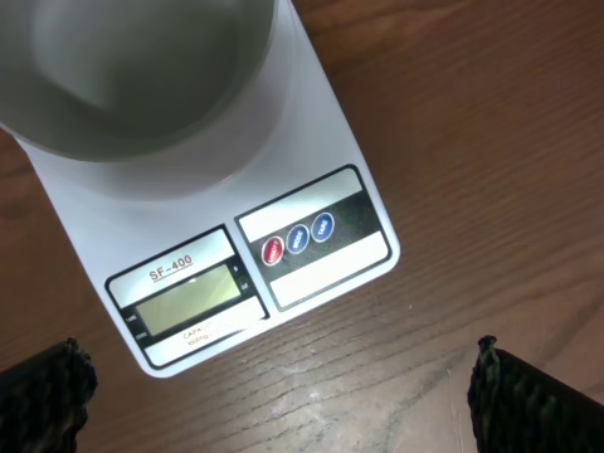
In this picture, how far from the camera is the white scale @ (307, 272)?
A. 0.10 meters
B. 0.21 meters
B. 0.21 meters
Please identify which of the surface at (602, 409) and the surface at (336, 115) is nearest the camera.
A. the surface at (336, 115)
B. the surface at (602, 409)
B. the surface at (602, 409)
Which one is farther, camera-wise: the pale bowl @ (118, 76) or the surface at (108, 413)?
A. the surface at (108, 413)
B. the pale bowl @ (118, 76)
A. the surface at (108, 413)
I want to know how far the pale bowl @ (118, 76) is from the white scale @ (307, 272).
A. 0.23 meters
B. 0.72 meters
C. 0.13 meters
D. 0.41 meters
C. 0.13 meters
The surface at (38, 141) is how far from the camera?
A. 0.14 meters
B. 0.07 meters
A. 0.14 meters
